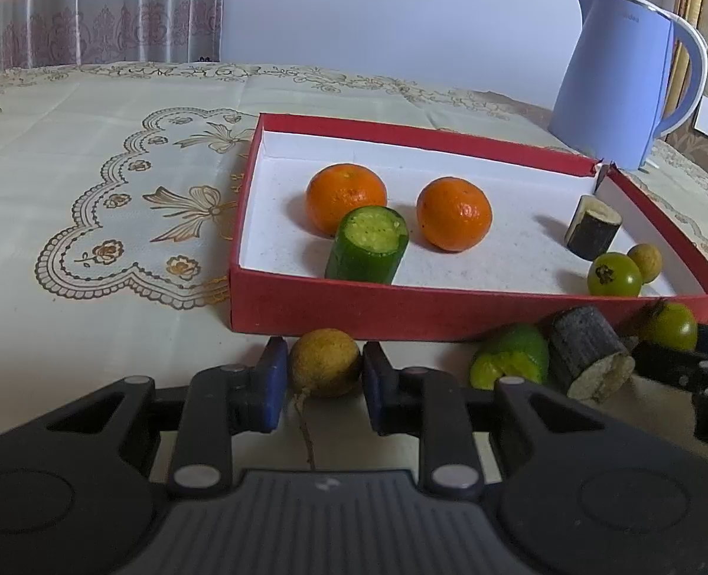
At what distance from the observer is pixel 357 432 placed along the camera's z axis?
0.154 m

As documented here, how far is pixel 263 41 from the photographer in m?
1.132

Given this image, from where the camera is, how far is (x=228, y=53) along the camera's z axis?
1175mm

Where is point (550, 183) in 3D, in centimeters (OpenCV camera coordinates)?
(17.9, -9.0, 36.2)

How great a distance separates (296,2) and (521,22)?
0.626 m

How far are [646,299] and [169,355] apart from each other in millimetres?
230

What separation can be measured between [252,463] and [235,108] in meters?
0.365

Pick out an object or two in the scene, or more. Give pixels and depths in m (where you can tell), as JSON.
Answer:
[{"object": "blue kettle", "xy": [629, 82], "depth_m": 0.443}, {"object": "cream embroidered cloth", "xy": [45, 201], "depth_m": 0.229}, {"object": "red tray", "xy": [399, 310], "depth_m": 0.178}, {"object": "green tomato", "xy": [613, 274], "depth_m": 0.222}, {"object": "yellow-brown longan", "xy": [325, 361], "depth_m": 0.148}, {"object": "small yellow fruit", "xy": [645, 261]}]

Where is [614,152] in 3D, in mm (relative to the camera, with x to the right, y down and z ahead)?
(352, -171, 494)

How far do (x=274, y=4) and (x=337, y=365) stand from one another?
1.254 metres

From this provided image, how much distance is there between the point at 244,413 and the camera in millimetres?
103

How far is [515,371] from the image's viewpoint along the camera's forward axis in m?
0.165

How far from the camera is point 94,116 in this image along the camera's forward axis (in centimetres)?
34.8

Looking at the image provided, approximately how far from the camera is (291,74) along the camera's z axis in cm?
53.3

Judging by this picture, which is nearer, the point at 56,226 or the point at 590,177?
the point at 56,226

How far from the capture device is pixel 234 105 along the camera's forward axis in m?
0.409

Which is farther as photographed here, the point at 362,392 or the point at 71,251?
the point at 71,251

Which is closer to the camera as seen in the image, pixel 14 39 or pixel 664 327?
pixel 664 327
